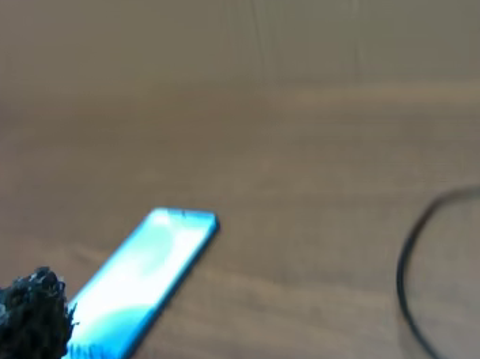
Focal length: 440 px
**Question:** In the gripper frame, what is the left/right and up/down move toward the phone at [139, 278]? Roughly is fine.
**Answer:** 0.12 m to the left, then 0.18 m down

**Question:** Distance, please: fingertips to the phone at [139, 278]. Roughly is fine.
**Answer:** 0.29 m

